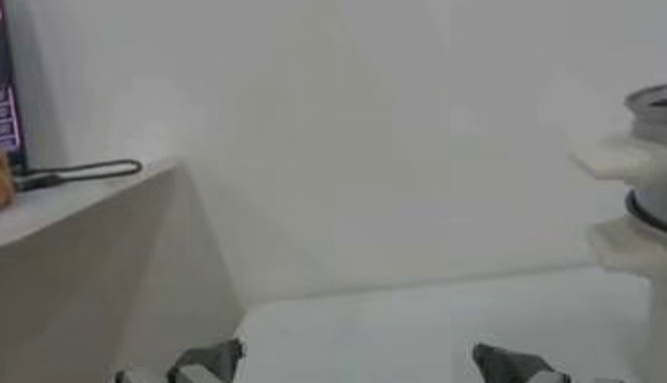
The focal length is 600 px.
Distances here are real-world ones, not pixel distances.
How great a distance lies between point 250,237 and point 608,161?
1.576 ft

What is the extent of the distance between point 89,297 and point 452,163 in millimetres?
507

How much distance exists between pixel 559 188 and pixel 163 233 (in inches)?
19.23

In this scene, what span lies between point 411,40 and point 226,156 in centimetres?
26.0

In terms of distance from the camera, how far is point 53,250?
0.791m

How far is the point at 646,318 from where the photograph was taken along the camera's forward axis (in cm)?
55.0

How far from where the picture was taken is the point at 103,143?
0.761 metres

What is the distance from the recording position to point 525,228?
698 millimetres

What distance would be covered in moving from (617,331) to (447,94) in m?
0.309

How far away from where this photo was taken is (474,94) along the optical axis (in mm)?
683

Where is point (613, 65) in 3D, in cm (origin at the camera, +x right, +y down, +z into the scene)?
(30.8, -13.7, 65.7)

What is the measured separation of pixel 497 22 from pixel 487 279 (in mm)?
294

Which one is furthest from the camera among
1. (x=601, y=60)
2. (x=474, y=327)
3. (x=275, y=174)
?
(x=275, y=174)

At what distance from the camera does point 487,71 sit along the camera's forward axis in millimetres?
677

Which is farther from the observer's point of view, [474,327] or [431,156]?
[431,156]

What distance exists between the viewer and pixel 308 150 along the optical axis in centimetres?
72.2

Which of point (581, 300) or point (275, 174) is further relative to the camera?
point (275, 174)

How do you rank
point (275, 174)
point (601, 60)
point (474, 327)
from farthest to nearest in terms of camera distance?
point (275, 174), point (601, 60), point (474, 327)

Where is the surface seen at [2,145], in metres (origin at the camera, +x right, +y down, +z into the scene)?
(-0.417, -0.058, 0.752)

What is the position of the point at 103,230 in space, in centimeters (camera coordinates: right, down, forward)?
(-29.9, 5.1, 77.6)

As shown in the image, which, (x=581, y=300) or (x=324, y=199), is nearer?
(x=581, y=300)

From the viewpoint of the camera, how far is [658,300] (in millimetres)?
394

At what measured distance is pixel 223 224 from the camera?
2.467 feet
